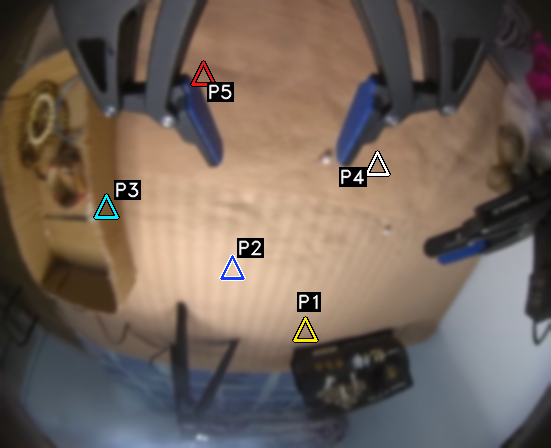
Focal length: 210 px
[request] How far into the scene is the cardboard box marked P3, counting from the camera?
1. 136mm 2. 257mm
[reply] 1
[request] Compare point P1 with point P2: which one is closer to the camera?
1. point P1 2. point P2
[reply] 2
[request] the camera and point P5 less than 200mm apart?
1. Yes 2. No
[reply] 1
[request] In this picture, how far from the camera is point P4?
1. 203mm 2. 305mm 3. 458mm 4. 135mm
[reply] 1
